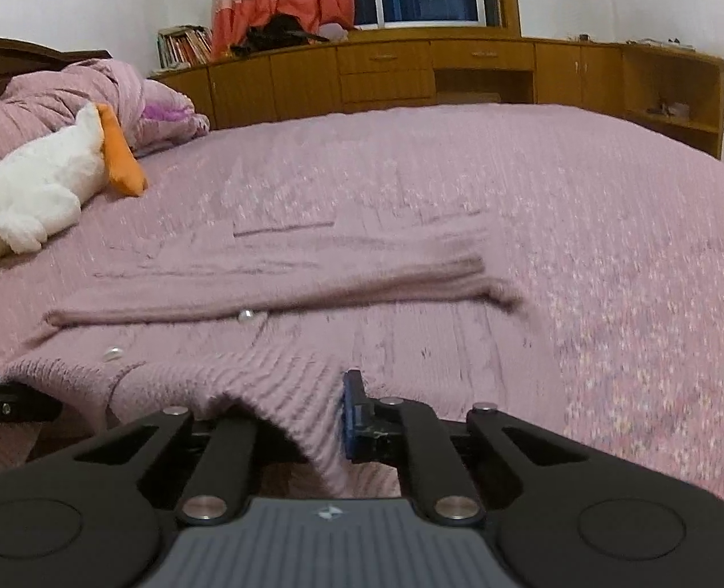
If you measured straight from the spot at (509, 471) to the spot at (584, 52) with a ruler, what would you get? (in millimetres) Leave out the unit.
2844
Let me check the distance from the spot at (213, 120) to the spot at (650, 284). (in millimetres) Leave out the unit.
2623
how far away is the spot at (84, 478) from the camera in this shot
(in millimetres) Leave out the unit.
54
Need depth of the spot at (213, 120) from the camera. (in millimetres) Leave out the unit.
2406
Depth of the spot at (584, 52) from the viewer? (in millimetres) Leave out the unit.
2050
